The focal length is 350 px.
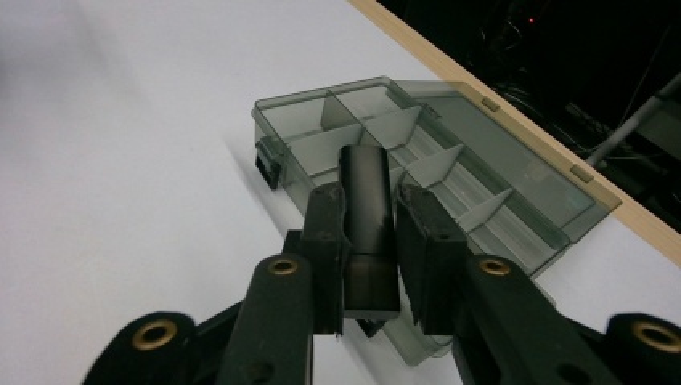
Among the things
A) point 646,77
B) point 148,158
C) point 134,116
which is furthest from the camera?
point 646,77

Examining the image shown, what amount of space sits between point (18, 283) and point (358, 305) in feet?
0.64

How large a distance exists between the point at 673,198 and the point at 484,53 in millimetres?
1152

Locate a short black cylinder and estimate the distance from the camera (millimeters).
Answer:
(368, 209), 94 millimeters

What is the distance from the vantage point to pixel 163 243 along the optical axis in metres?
0.21

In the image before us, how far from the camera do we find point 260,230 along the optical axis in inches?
8.99

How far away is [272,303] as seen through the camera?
5.8 centimetres

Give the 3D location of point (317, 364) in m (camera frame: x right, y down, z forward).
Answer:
(-0.012, 0.090, 0.182)

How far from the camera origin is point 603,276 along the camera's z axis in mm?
261

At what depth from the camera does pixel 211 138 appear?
273 mm

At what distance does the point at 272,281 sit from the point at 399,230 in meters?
0.04

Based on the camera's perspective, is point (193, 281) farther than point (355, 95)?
No

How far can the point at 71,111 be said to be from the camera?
0.26 meters

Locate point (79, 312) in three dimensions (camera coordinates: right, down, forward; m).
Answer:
(-0.131, 0.061, 0.175)

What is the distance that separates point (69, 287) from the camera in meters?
0.18

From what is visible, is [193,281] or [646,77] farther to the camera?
[646,77]

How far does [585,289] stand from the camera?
0.25m

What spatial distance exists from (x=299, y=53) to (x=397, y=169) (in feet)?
0.74
